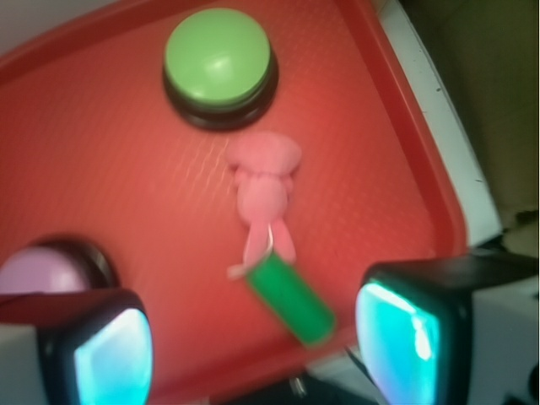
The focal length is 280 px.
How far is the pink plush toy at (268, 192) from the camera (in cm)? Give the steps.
Actual size ≈ 7.7 cm
Edge pixels: (260, 132), (276, 252)
Size in the image = √((276 - 260)² + (252 - 132)²) = 121 px
Depth = focal length · actual size / size in the image = 280 · 7.7 / 121 = 17.8 cm
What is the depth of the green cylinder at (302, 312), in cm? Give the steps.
Actual size ≈ 6.7 cm
Edge pixels: (259, 264), (327, 339)
Size in the image = √((327 - 259)² + (339 - 264)²) = 101 px
Depth = focal length · actual size / size in the image = 280 · 6.7 / 101 = 18.6 cm
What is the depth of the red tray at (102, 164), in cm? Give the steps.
Actual size ≈ 26.9 cm
Edge pixels: (84, 236), (416, 103)
Size in the image = √((416 - 84)² + (236 - 103)²) = 358 px
Depth = focal length · actual size / size in the image = 280 · 26.9 / 358 = 21.0 cm
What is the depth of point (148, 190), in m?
0.206
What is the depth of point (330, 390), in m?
0.186
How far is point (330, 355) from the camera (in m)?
0.185
